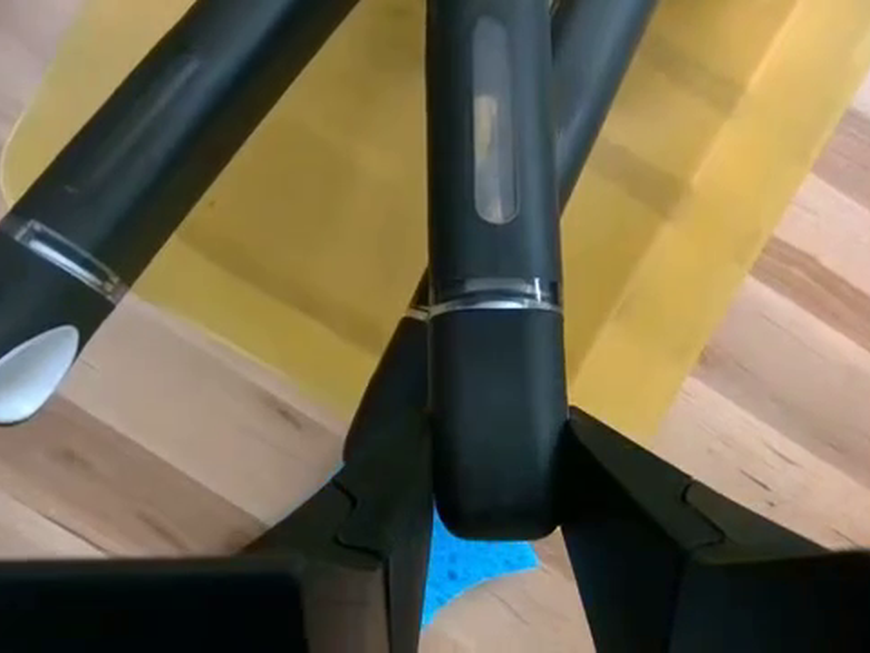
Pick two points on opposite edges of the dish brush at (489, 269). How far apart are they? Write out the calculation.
True size ≈ 2.4 cm
Endpoints: (429, 271), (561, 268)
Size in the image = sqrt((561 - 429)^2 + (271 - 268)^2) = 132 px
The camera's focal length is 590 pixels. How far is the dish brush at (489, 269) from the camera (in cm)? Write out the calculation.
Distance from the camera = focal length * true size / size in the image = 590 * 2.4 / 132 = 10.7 cm
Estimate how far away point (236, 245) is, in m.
0.219
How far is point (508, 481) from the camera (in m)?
0.097
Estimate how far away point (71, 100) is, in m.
0.217
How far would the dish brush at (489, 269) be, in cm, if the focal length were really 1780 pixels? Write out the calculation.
Distance from the camera = focal length * true size / size in the image = 1780 * 2.4 / 132 = 32.4 cm
